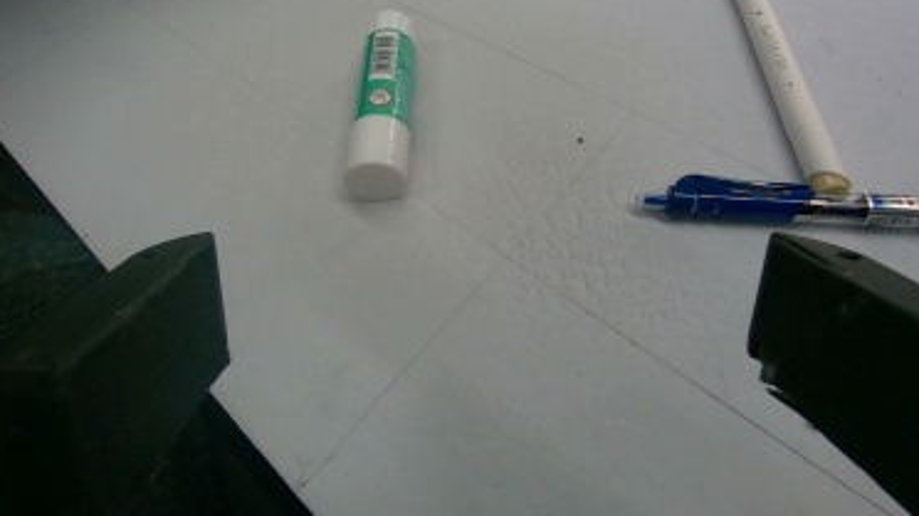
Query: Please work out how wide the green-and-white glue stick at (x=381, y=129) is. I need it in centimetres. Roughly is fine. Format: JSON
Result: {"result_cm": 2}
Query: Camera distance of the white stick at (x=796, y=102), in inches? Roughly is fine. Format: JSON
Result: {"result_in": 8}
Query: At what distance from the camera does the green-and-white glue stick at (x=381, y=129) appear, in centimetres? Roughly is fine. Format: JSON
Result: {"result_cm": 22}
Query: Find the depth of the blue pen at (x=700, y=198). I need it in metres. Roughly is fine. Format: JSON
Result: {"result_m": 0.20}
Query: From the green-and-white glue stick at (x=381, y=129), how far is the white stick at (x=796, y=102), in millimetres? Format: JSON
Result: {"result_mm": 168}
